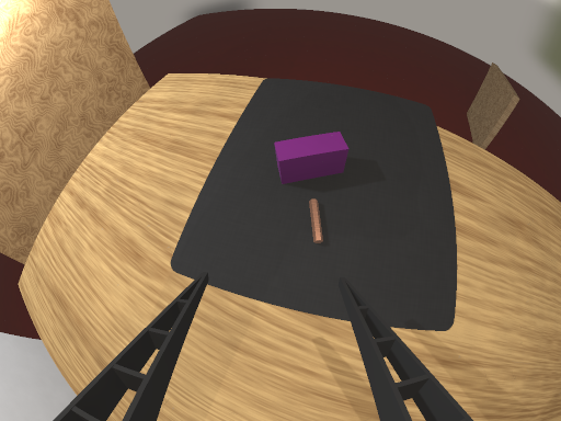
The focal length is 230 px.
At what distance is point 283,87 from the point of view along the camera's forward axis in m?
0.310

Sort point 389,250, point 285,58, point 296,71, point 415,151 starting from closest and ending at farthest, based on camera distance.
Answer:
1. point 389,250
2. point 415,151
3. point 296,71
4. point 285,58

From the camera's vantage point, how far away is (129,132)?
0.305 metres

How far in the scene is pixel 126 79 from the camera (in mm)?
400

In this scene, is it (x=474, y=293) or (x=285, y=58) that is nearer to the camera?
(x=474, y=293)

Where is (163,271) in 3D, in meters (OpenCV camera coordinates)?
(-0.113, 0.059, 0.193)

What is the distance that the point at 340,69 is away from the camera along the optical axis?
181.2 cm

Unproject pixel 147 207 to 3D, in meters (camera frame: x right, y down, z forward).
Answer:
(-0.153, -0.003, 0.229)

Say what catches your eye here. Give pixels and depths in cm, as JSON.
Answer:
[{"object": "block", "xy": [311, 157], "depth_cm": 19.7}]

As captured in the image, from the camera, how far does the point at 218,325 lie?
0.168 meters

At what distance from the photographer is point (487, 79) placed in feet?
3.495

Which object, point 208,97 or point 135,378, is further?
point 208,97

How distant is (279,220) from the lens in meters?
0.208

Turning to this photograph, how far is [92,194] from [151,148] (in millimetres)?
116

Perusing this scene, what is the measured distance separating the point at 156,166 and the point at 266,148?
0.146m

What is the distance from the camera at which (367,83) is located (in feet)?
5.504

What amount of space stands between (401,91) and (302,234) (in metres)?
2.074

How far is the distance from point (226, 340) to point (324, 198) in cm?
15.6
